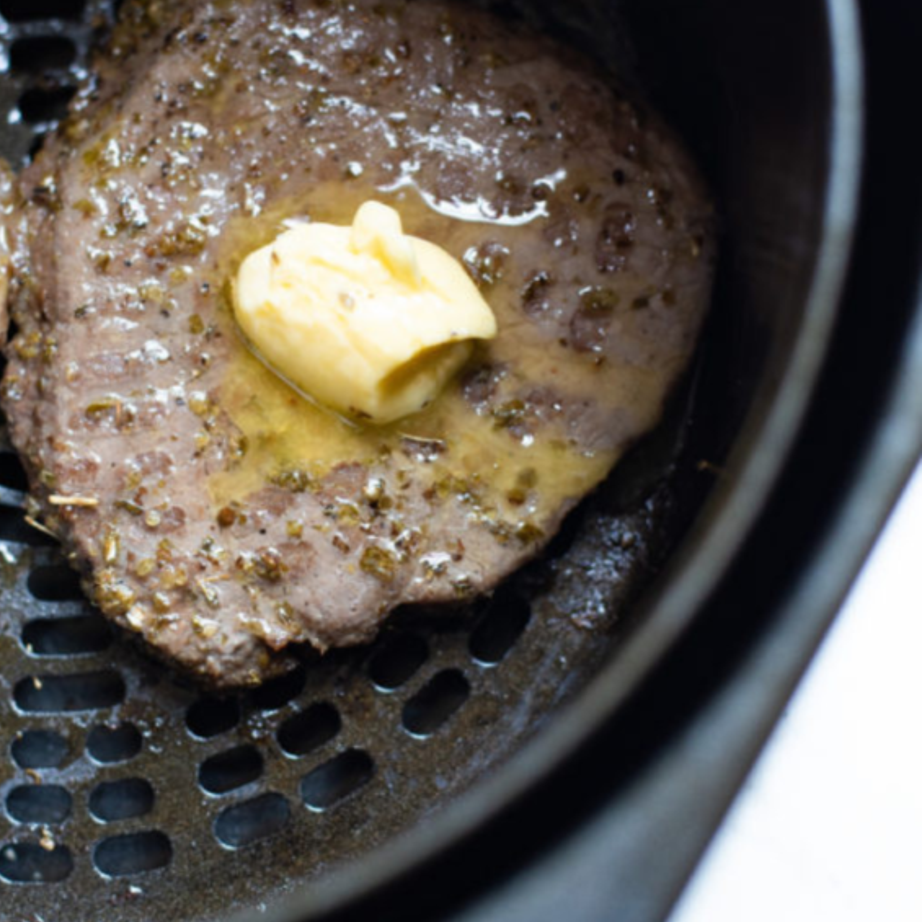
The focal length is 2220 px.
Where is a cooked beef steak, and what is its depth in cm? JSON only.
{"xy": [227, 431], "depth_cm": 32.7}
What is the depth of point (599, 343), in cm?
32.7
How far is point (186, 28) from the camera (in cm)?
33.7
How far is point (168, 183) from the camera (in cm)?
33.3
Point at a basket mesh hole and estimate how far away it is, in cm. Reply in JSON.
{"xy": [69, 691], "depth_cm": 34.2}
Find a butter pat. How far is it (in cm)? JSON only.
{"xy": [361, 312], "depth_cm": 31.2}
